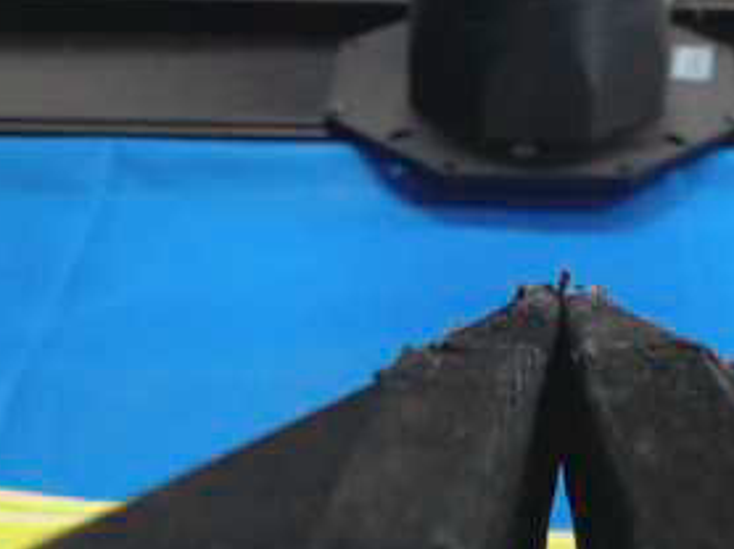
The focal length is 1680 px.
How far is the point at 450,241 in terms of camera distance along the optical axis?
2.485ft

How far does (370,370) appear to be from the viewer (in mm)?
671

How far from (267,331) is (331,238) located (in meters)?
0.08

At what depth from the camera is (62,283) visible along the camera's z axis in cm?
73.8

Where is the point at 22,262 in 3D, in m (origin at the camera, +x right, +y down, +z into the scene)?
(-0.150, -0.005, 0.753)

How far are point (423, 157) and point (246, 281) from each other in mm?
121

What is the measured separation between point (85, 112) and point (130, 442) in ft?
0.97

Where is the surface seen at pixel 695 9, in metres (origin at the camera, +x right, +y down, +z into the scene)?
(0.189, -0.153, 0.958)

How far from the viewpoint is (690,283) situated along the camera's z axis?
28.34 inches

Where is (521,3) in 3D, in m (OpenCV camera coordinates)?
(0.071, -0.126, 0.776)

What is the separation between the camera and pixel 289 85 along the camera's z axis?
35.83 inches

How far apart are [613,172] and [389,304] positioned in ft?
0.46

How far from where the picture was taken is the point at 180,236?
771mm

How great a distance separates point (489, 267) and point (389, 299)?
0.168ft

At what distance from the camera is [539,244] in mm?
752

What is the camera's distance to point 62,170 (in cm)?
83.0

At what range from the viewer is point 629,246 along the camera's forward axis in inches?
29.42

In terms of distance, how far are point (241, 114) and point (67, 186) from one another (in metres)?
0.11
